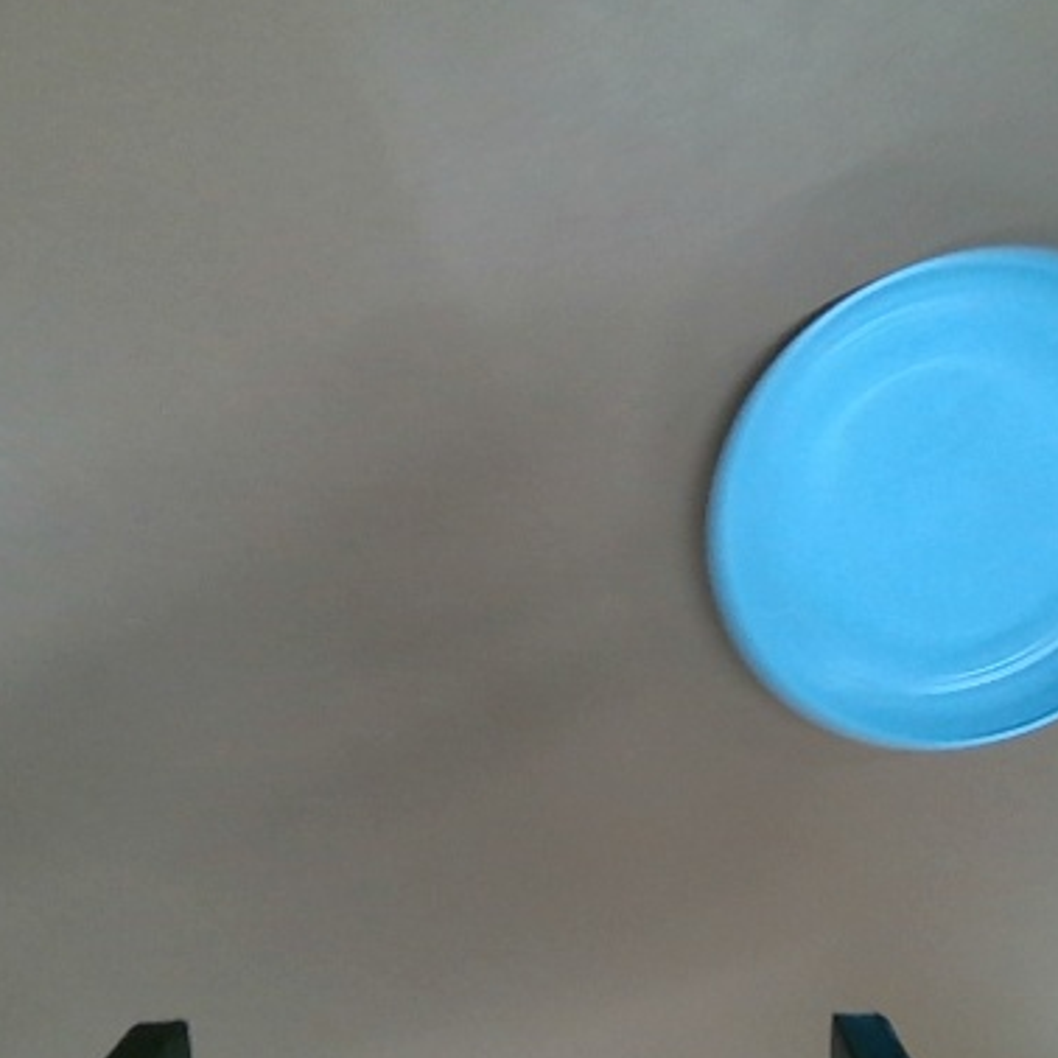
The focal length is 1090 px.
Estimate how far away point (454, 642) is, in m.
0.459
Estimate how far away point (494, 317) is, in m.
0.412
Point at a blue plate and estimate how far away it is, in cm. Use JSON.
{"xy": [972, 485], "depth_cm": 43.7}
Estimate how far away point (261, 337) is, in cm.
41.2
